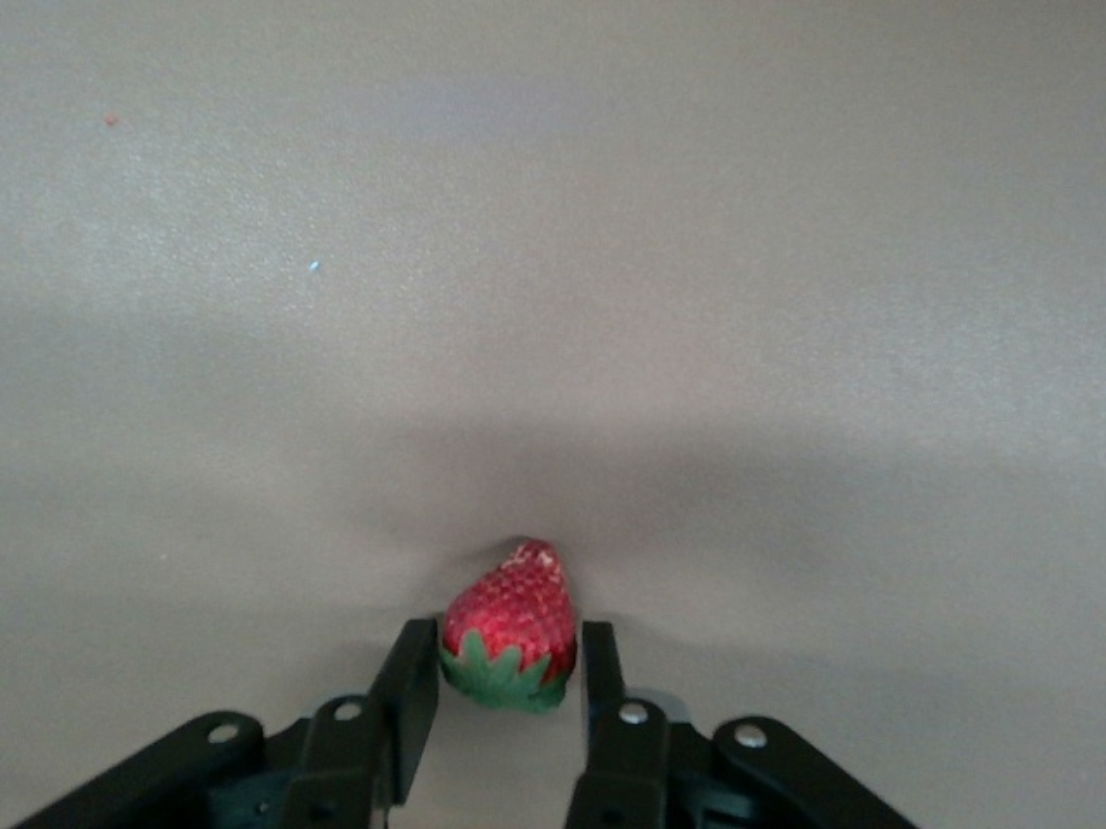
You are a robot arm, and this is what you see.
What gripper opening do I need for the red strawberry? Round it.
About 0.03 metres
